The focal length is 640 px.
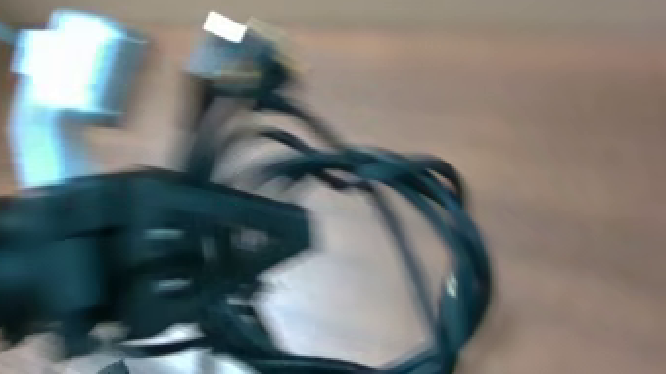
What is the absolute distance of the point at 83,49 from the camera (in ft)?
0.77

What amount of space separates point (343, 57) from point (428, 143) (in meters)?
0.16

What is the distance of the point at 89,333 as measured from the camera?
22.6 cm

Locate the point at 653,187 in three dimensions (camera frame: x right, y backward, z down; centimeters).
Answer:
(23.9, -51.5, 0.0)

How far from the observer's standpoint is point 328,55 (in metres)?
0.71

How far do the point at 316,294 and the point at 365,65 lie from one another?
0.869 ft

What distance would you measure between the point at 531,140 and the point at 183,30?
1.570 ft

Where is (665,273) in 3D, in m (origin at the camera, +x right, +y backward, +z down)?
(0.228, -0.476, 0.060)

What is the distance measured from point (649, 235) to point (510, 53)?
0.726 ft

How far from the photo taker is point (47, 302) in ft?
0.72

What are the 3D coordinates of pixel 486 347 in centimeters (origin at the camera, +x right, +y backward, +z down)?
(10.9, -48.2, 11.7)

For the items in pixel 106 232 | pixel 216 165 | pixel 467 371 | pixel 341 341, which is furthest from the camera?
pixel 341 341

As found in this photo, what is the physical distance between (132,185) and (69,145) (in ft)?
0.11

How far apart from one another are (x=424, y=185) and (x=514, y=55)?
0.43 m

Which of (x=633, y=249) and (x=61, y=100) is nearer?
(x=61, y=100)

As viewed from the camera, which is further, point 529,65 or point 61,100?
point 529,65

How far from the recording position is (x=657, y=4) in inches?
22.32

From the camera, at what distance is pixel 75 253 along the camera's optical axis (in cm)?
22.1

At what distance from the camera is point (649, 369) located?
445mm

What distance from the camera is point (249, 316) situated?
0.26 m

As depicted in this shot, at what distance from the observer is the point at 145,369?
0.55 metres

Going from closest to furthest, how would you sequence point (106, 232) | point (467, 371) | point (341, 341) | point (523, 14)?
point (106, 232), point (467, 371), point (341, 341), point (523, 14)

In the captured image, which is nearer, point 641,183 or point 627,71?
point 641,183
